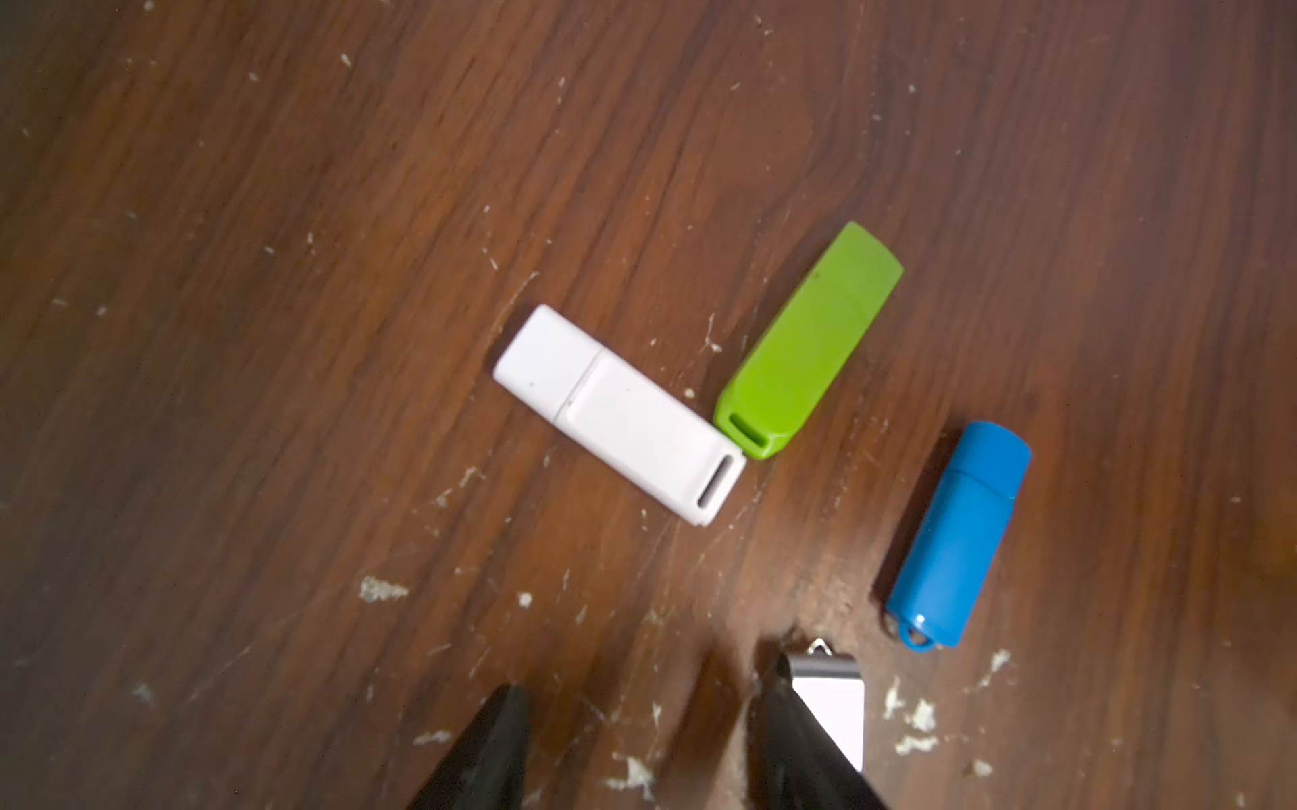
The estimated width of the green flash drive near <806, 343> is 1.9 centimetres.
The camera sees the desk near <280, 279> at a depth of 9.8 centimetres.
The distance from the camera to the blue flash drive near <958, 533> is 10.9 centimetres.
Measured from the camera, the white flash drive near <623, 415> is 9.8 centimetres away.
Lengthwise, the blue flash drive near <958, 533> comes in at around 5.7 centimetres.
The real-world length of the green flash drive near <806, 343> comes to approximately 6.0 centimetres.
